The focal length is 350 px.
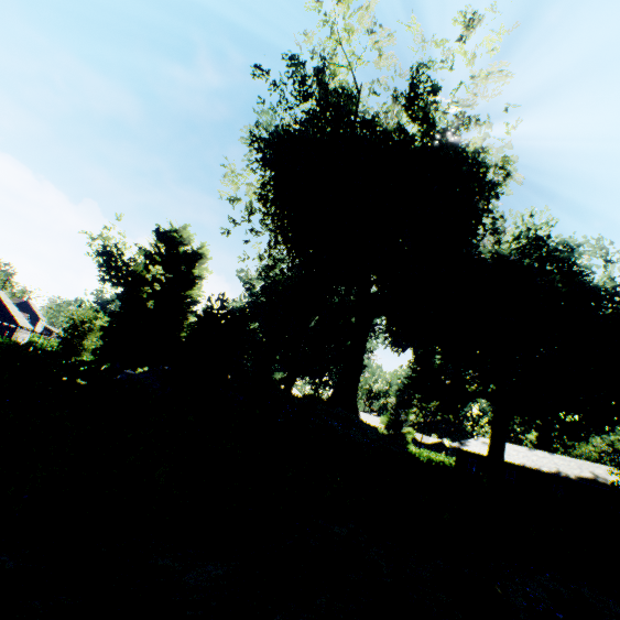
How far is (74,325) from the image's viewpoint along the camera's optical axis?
23.2 meters

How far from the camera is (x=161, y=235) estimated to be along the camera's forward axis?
52.0 m

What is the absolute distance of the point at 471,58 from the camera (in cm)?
1676

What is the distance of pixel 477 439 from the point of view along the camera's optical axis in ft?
155

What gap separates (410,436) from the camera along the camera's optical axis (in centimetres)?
7743

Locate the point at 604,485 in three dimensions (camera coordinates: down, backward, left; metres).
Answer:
(15.85, -30.65, -26.60)

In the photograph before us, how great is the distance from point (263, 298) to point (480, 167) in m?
41.4

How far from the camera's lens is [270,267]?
39630 mm

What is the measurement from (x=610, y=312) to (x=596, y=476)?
16.5 meters

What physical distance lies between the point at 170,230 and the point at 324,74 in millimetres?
41144

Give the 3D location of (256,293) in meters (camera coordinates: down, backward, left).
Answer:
(-2.83, -61.53, 9.27)

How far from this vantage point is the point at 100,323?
79.1ft

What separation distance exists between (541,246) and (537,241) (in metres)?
1.01

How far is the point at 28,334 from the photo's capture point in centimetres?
6435

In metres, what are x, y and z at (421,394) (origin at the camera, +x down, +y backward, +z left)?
(10.26, -41.96, -13.46)

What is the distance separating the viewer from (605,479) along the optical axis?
31.9m
